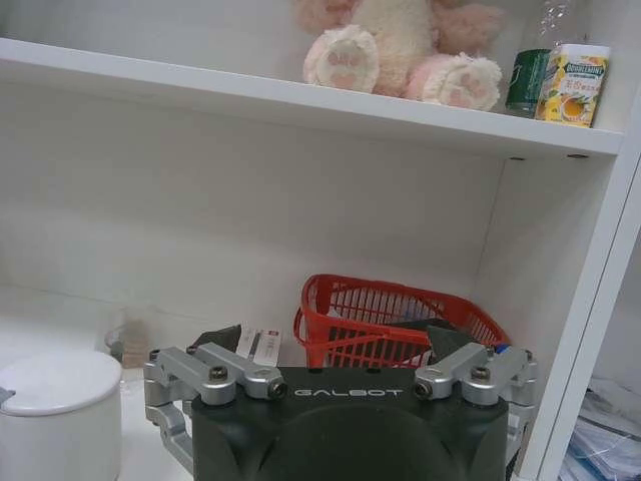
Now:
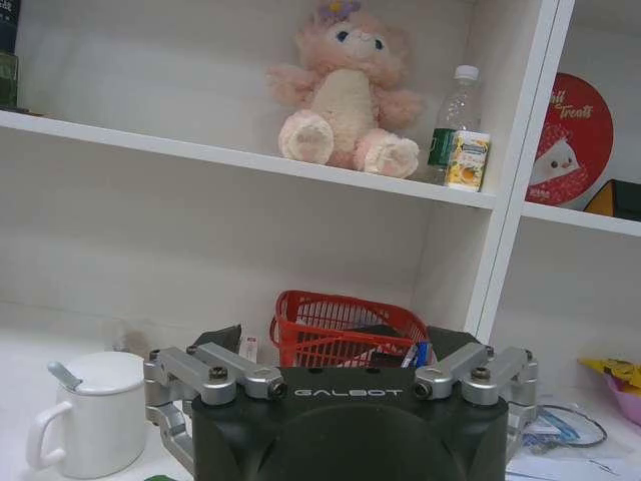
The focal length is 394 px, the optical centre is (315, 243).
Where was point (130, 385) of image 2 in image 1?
[85, 400]
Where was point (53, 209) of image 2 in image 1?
[47, 177]
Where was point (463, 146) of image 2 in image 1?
[567, 67]
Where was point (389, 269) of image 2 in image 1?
[445, 249]
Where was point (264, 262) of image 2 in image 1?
[290, 239]
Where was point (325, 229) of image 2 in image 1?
[364, 199]
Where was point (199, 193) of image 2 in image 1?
[212, 156]
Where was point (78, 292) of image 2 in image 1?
[77, 273]
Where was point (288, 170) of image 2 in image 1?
[316, 101]
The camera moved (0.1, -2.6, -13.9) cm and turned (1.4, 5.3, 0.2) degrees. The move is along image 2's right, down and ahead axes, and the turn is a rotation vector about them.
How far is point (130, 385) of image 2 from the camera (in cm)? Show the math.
Match in image 1: (85, 400)
Lens distortion: small
Without the rotation = (85, 400) rotated by (-1.4, -5.3, -0.2) degrees = (31, 422)
Shift in x = 31 - 130 = -99 px
Pixels from centre = 31 - 315 = -284 px
Depth = (focal length × move right - pixels from centre × move ahead) / shift = (394 × 0.1 - (-284) × (-13.9)) / (-99) = (39.4 - 3947.6) / (-99) = -3908.2 / (-99) = 39.5 cm
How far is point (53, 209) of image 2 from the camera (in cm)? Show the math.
Match in image 1: (47, 177)
Lens distortion: small
Without the rotation = (47, 177) rotated by (-1.4, -5.3, -0.2) degrees = (-9, 184)
Shift in x = -9 - 53 = -62 px
Pixels from centre = -9 - 315 = -324 px
Depth = (focal length × move right - pixels from centre × move ahead) / shift = (394 × 0.1 - (-324) × (-13.9)) / (-62) = (39.4 - 4503.6) / (-62) = -4464.2 / (-62) = 72.0 cm
